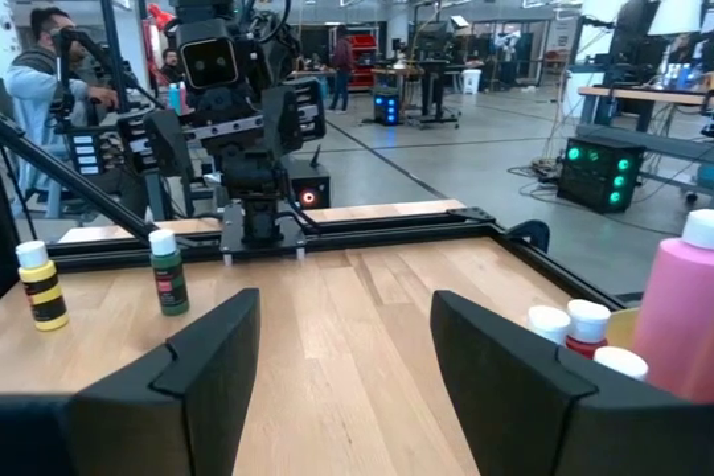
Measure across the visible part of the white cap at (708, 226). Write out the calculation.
Actual span ~ 2.9 cm
Edges: (708, 209), (708, 249)
Apparent span = 249 - 209 = 40 px
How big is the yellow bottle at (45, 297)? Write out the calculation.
Actual span ~ 10.2 cm
Edges: (28, 243), (56, 328)
Apparent span = sqrt((56 - 28)**2 + (328 - 243)**2) = 89 px
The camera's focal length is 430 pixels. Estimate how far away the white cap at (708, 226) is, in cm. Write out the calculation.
Distance = focal length * actual span / apparent span = 430 * 2.9 / 40 = 31.2 cm
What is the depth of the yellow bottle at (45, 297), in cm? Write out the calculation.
Distance = focal length * actual span / apparent span = 430 * 10.2 / 89 = 49.3 cm
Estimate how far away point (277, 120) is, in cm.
37.3
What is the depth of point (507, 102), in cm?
602.9
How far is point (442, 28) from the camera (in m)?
5.334
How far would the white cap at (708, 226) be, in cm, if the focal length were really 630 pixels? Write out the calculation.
Distance = focal length * actual span / apparent span = 630 * 2.9 / 40 = 45.7 cm
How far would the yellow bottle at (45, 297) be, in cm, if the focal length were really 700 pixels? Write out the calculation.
Distance = focal length * actual span / apparent span = 700 * 10.2 / 89 = 80.2 cm
